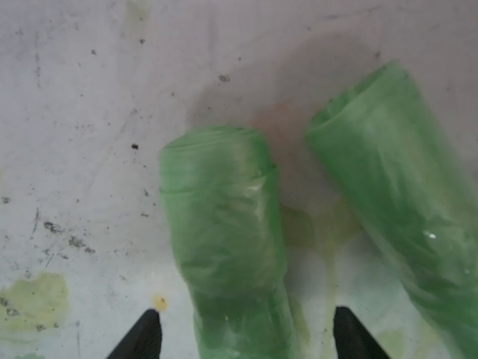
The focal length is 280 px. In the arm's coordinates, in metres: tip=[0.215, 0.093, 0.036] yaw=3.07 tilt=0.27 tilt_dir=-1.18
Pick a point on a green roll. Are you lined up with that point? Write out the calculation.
Green roll: pixel (225, 226)
Where the gripper would land: (248, 320)
Gap right in the image ≈ -0.007 m
Gap up in the image ≈ 0.032 m
Image right, in the arm's axes = (cos(yaw), sin(yaw)) = (cos(3.07), sin(3.07)) = (-0.997, 0.072)
Image up, in the arm's axes = (-sin(yaw), cos(yaw)) = (-0.072, -0.997)
Move = gap right · image right + gap up · image up = -0.007 · (-0.997, 0.072) + 0.032 · (-0.072, -0.997) = (0.005, -0.032) m
New position = tip + move = (0.215, 0.093) + (0.005, -0.032) = (0.220, 0.061) m
Length of the move = √(0.005² + (-0.032)²) = 0.032 m
Lined up (within 0.02 m)? 0.032 ≥ 0.02, so no
